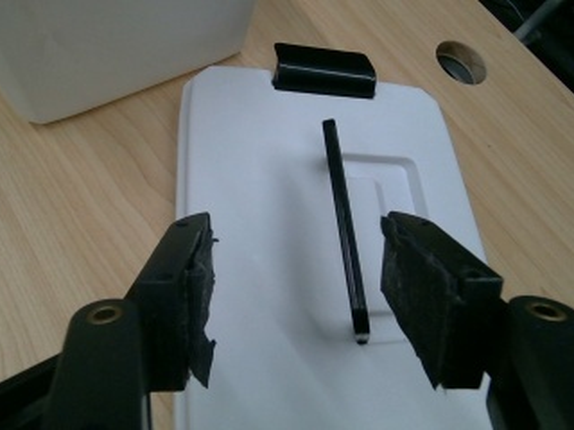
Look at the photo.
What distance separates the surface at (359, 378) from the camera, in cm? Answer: about 18.6 centimeters
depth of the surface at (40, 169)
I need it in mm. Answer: about 211 millimeters
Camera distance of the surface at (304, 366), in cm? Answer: about 18.1 centimeters
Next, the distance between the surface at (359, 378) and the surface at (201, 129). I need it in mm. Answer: about 153 millimeters
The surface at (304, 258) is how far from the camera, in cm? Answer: about 20.3 centimeters
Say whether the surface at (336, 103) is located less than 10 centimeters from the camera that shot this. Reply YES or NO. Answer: NO
